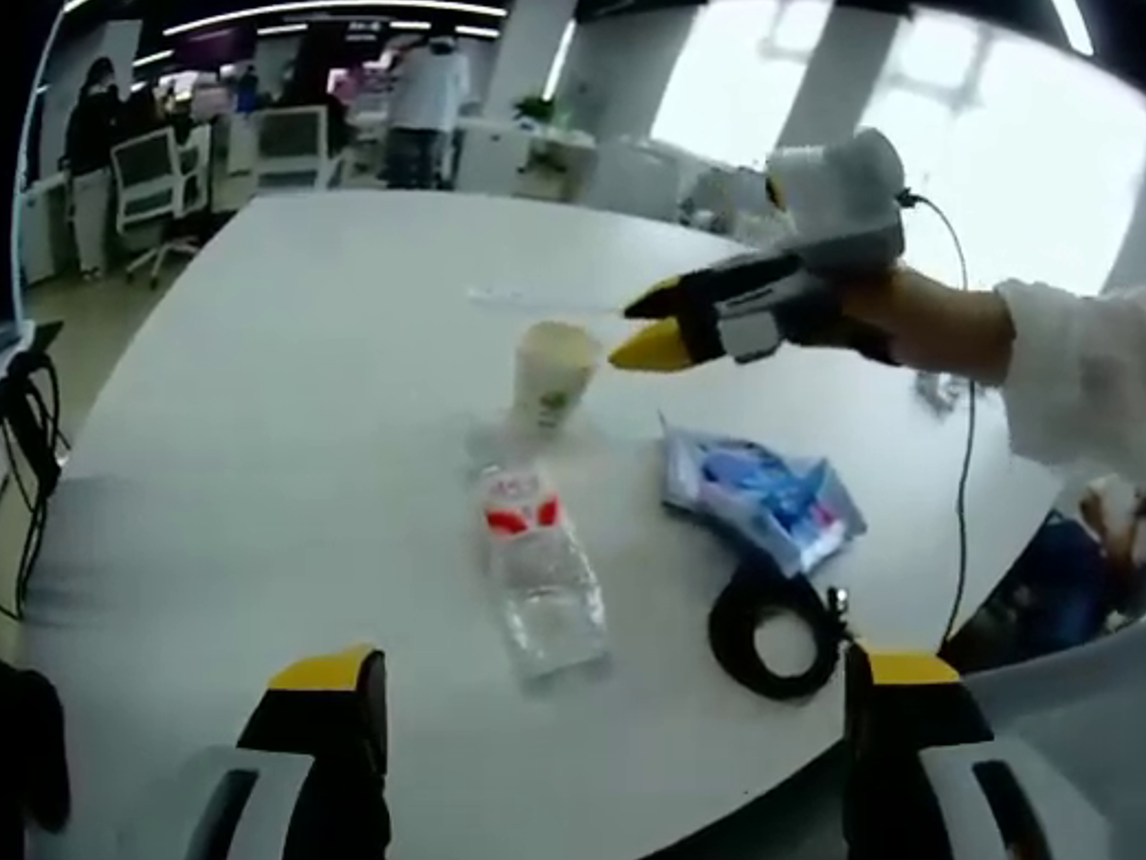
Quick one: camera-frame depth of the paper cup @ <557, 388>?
~35.7 cm
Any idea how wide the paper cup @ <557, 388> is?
~5.8 cm
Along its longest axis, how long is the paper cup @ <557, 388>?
~9.4 cm
